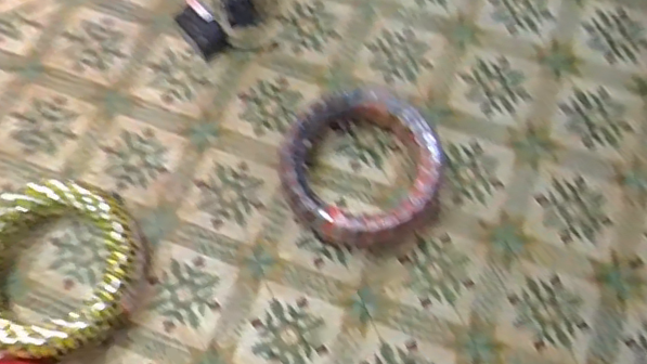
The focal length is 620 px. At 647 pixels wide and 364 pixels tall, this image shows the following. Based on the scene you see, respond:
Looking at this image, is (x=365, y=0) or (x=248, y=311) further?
(x=365, y=0)

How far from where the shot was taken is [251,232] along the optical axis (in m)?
1.566

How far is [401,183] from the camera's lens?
5.310 ft

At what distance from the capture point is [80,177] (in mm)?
1648

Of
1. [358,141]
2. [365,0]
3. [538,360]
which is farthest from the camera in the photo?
[365,0]

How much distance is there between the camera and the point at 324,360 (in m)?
1.468

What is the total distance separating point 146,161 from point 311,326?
0.621 m

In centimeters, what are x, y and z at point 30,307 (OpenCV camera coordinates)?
(-72.0, 30.8, 149.0)

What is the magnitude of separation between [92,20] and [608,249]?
1.532m

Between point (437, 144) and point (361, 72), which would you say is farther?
point (361, 72)

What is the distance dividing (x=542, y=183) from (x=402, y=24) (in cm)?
60.6

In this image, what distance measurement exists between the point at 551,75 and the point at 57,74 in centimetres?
138.5

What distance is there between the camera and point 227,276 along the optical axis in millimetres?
1529

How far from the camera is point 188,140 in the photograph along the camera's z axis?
5.364 feet

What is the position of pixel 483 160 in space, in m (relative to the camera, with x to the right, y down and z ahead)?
(0.418, -0.055, 1.643)

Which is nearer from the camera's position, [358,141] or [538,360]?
[538,360]

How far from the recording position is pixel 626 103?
5.468 ft

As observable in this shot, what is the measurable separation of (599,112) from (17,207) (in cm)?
149.8

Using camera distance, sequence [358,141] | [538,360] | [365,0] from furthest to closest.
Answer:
[365,0], [358,141], [538,360]

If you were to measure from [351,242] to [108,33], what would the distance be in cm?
95.1

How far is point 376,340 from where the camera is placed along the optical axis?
1.475m

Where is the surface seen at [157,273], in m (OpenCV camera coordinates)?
(-0.418, 0.231, 1.541)

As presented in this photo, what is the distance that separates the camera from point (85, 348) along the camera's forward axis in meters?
1.387
